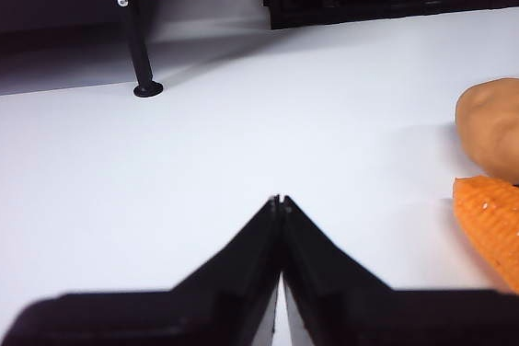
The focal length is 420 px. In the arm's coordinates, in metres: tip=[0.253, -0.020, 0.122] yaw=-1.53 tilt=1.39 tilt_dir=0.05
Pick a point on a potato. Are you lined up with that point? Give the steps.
Potato: pixel (513, 128)
Going straight down, the gripper lands: below the image
Error right in the image ≈ 0.135 m
Error up in the image ≈ 0.111 m
Image right, in the arm's axes = (cos(yaw), sin(yaw)) = (cos(-1.53), sin(-1.53)) = (0.041, -0.999)
Image up, in the arm's axes = (-sin(yaw), cos(yaw)) = (0.999, 0.041)
Move = error right · image right + error up · image up = 0.135 · (0.041, -0.999) + 0.111 · (0.999, 0.041) = (0.116, -0.130) m
Target = tip + move = (0.253, -0.020) + (0.116, -0.130) = (0.369, -0.150) m
Length of the move = √(0.116² + (-0.130)²) = 0.174 m
Lined up (within 0.02 m)? 0.174 ≥ 0.02, so no
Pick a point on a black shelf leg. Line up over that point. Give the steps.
Black shelf leg: pixel (140, 42)
Going straight down, the gripper lands: below the image
Error right in the image ≈ -0.131 m
Error up in the image ≈ 0.270 m
Image right, in the arm's axes = (cos(yaw), sin(yaw)) = (cos(-1.53), sin(-1.53)) = (0.041, -0.999)
Image up, in the arm's axes = (-sin(yaw), cos(yaw)) = (0.999, 0.041)
Move = error right · image right + error up · image up = -0.131 · (0.041, -0.999) + 0.270 · (0.999, 0.041) = (0.264, 0.142) m
Target = tip + move = (0.253, -0.020) + (0.264, 0.142) = (0.517, 0.122) m
Length of the move = √(0.264² + 0.142²) = 0.300 m
Already lined up (within 0.02 m)? 0.300 ≥ 0.02, so no
